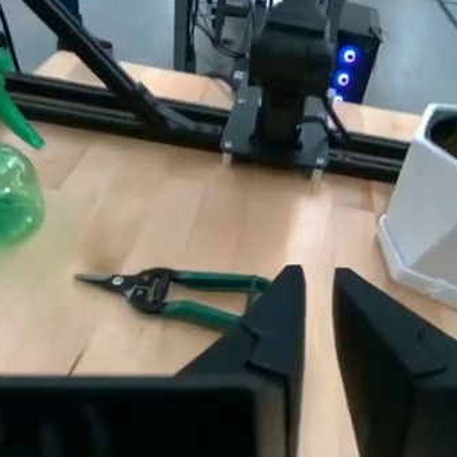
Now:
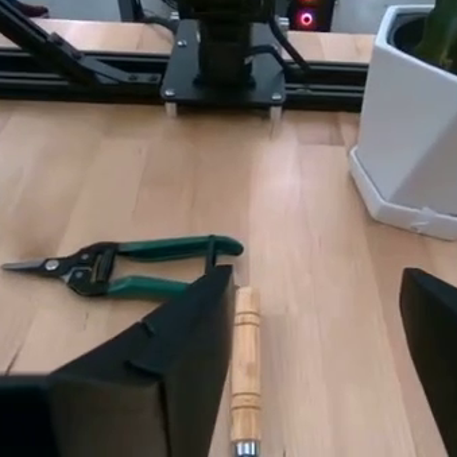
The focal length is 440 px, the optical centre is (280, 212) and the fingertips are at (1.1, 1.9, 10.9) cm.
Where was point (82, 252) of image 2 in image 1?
[143, 274]
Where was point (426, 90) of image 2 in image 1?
[452, 183]
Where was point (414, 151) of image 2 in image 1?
[437, 229]
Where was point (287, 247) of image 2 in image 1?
[316, 295]
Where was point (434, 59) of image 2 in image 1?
out of view
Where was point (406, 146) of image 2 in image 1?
[431, 224]
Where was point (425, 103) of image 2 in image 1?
[450, 192]
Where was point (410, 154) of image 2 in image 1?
[433, 231]
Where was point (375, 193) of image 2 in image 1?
[398, 259]
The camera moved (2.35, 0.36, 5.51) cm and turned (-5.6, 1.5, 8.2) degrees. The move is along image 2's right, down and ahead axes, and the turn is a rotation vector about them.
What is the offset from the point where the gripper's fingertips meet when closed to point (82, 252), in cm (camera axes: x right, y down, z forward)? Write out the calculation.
In image 1: (143, 274)
Lens distortion: small
Without the rotation = (143, 274) rotated by (5.6, -1.5, -8.2) degrees = (139, 251)
Shift in x = 139 - 82 = 57 px
Pixels from centre = 139 - 280 = -141 px
Depth = (focal length * move right - pixels from centre * move ahead) / shift = (440 * 2.35 - (-141) * 5.51) / 57 = (1034 - (-776.91)) / 57 = 1810.91 / 57 = 31.8 cm
Right of the camera = (x - centre x) * depth / focal length = (82 - 280) * 31.8 / 440 = -14.3 cm
Down from the camera = (y - centre y) * depth / focal length = (252 - 212) * 31.8 / 440 = 2.9 cm
From the fingertips = (right, down, depth) - fingertips = (-14.3, 2.9, 31.8) - (1.1, 1.9, 10.9) = (-15.4, 1.0, 20.9) cm
Between the fingers? no
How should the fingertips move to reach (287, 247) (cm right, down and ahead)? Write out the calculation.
In image 1: (316, 295)
Lens distortion: small
Without the rotation = (316, 295) rotated by (5.6, -1.5, -8.2) degrees = (312, 246)
Shift in x = 312 - 287 = 25 px
Pixels from centre = 312 - 280 = 32 px
Depth = (focal length * move right - pixels from centre * move ahead) / shift = (440 * 2.35 - 32 * 5.51) / 25 = (1034 - 176.32) / 25 = 857.68 / 25 = 34.3 cm
Right of the camera = (x - centre x) * depth / focal length = (287 - 280) * 34.3 / 440 = 0.5 cm
Down from the camera = (y - centre y) * depth / focal length = (247 - 212) * 34.3 / 440 = 2.7 cm
From the fingertips = (right, down, depth) - fingertips = (0.5, 2.7, 34.3) - (1.1, 1.9, 10.9) = (-0.6, 0.8, 23.4) cm
Between the fingers? no
